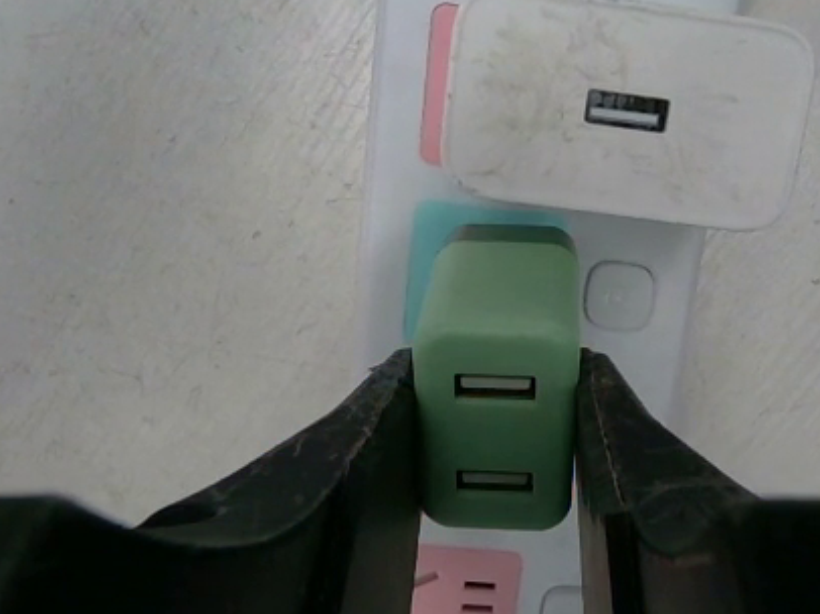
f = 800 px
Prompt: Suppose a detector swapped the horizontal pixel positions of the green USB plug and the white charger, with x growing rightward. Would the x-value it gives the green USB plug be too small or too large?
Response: too large

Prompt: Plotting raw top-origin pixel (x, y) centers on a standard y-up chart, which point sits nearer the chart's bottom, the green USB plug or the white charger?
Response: the white charger

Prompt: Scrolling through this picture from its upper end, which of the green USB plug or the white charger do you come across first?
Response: the white charger

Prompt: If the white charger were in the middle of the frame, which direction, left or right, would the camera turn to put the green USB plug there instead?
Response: left

